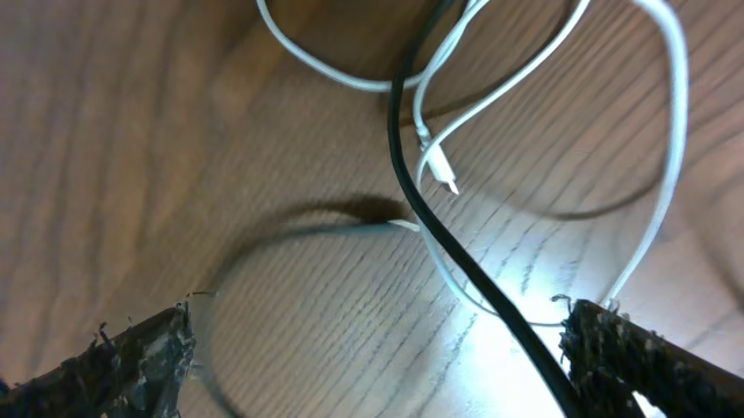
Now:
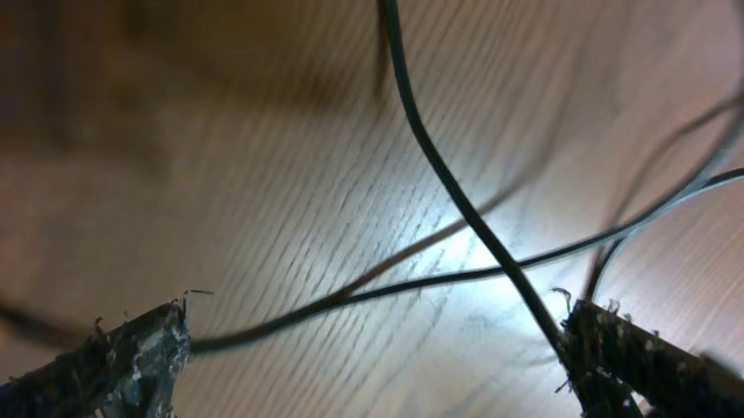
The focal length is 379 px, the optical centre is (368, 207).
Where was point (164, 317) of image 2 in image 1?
on the gripper
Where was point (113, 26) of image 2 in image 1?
[127, 234]
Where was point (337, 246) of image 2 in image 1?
[255, 398]
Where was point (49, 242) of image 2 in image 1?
[73, 344]
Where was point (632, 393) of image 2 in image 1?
on the gripper
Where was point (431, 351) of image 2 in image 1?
out of view
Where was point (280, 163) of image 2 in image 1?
[219, 333]
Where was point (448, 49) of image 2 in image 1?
[354, 283]
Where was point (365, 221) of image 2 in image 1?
[278, 387]
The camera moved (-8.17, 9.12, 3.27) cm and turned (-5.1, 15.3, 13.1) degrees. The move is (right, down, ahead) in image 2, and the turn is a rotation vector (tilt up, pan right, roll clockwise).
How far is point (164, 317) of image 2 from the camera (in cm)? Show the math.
Match in image 1: it moves with the camera, so can't triangulate
Depth ~ 8.9 cm
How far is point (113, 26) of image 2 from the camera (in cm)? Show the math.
Match in image 1: (127, 234)
Lens distortion: small
Corrected for the turn = (127, 234) rotated by (5.1, -15.3, -13.1) degrees = (-31, 283)
Shift in y = 283 - 26 = 257 px
Pixels from centre = 283 - 207 = 76 px
Depth = (focal length * move down - pixels from centre * move ahead) / shift = (379 * 9.12 - 76 * 3.27) / 257 = (3456.48 - 248.52) / 257 = 3207.96 / 257 = 12.5 cm
